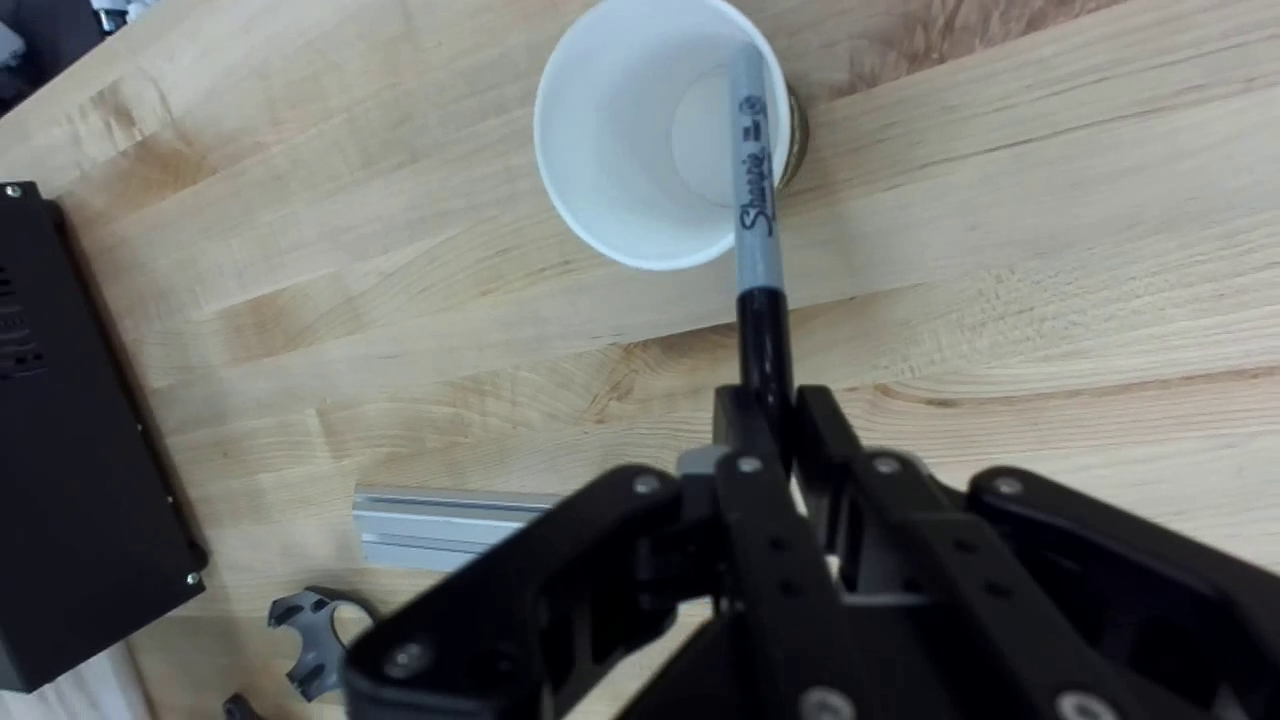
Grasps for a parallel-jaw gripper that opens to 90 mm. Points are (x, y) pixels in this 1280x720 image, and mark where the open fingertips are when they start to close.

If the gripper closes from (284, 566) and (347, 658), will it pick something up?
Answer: Yes

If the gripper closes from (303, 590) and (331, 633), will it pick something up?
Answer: No

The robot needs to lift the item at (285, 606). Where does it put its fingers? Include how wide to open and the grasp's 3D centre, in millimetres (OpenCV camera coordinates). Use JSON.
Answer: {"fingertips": [[301, 567], [353, 642]], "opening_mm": 71, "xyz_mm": [-245, 188, 567]}

